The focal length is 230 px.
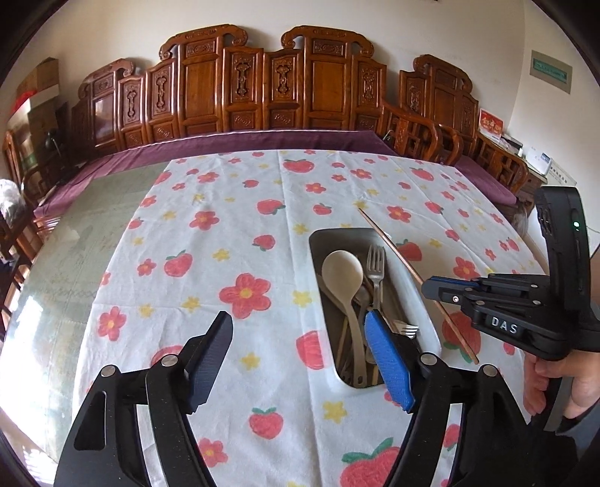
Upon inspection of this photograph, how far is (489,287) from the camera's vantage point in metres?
0.164

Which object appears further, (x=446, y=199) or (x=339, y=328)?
(x=446, y=199)

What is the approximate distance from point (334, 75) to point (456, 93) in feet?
2.911

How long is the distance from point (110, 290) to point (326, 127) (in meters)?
1.252

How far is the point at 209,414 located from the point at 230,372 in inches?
2.19

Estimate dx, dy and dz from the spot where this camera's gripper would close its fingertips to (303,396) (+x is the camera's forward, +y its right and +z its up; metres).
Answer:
(0.083, 0.005, -0.116)

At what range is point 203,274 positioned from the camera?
0.315 meters

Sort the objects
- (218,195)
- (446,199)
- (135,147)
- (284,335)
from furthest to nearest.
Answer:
(135,147) → (446,199) → (218,195) → (284,335)

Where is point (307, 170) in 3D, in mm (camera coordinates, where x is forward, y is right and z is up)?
(542, 20, 208)

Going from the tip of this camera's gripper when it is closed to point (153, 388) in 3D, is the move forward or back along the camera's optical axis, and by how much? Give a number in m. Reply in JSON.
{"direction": "back", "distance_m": 0.072}

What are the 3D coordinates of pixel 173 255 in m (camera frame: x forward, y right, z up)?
(0.334, -0.204, 0.000)

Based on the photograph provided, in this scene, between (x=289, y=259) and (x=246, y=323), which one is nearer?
(x=246, y=323)

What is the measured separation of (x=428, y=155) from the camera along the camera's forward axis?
76.7cm

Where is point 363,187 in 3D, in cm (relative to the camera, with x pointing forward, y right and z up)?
(50.3, 14.8, 15.5)

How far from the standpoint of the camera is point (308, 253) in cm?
28.0

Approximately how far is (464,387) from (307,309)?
234mm

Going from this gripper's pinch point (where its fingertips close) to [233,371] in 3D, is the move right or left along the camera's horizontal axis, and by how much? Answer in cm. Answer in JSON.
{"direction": "left", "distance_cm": 7.4}

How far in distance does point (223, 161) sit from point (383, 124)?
3.288 ft

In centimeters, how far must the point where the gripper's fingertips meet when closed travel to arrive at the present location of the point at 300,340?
14.4

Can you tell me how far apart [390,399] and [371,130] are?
1355mm

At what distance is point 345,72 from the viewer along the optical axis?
0.962m

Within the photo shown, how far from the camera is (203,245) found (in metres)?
0.353

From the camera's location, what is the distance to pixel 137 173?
541 mm

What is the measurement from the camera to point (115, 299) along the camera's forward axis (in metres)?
0.267

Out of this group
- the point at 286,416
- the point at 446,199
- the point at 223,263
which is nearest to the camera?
the point at 286,416

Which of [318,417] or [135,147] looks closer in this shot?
[318,417]

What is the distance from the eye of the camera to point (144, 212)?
0.409 m
